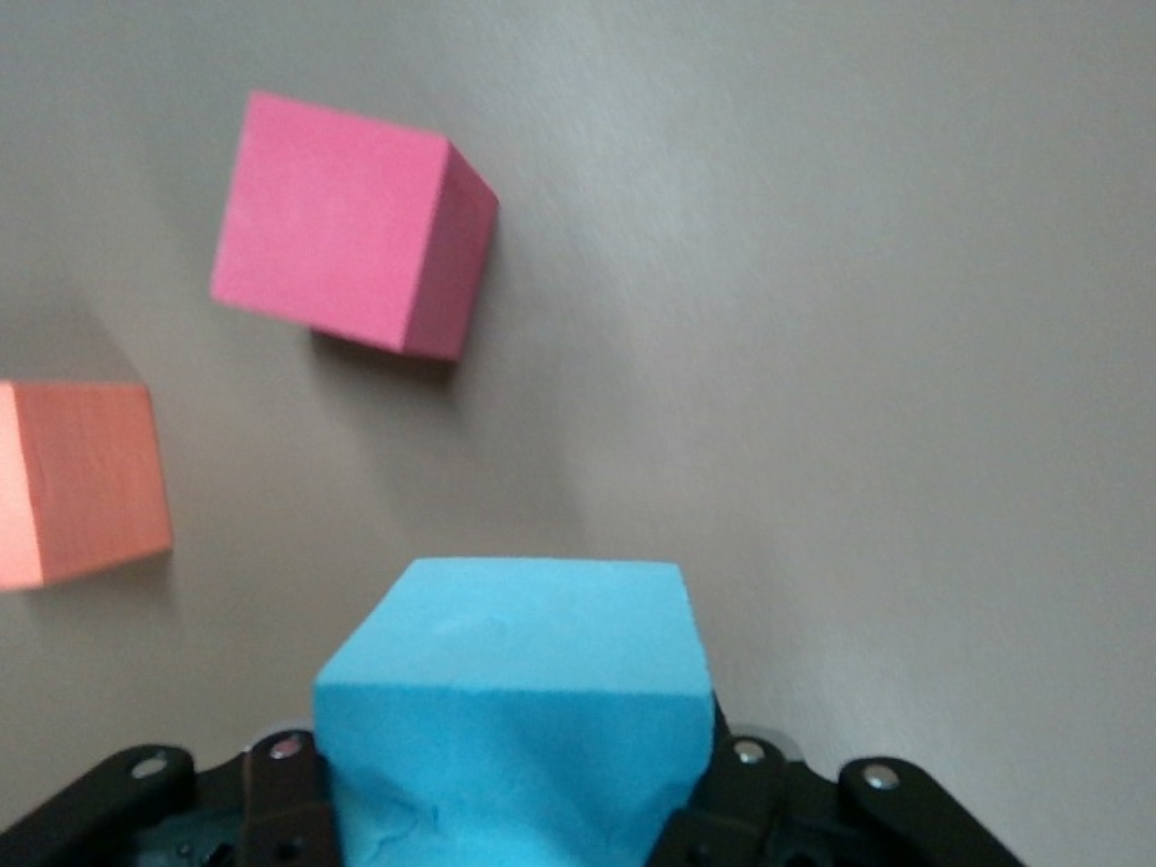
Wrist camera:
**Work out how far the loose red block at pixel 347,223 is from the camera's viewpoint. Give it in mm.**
Approximately 195 mm.

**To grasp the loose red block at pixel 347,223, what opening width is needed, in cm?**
Best guess: 8.3 cm.

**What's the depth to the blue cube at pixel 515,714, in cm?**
About 10.5 cm from the camera.

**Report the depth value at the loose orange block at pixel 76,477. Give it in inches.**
Looks like 9.0 in.

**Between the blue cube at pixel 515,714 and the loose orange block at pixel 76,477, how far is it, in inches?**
Straight line: 7.9 in.

